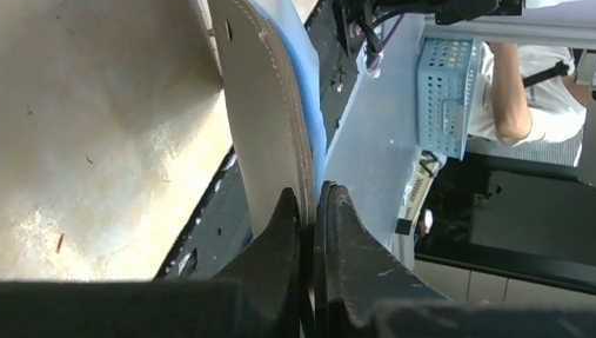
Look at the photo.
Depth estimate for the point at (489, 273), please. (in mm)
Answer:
About 4383 mm.
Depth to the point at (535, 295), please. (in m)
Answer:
About 4.294 m.
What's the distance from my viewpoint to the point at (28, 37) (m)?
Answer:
About 0.159 m.
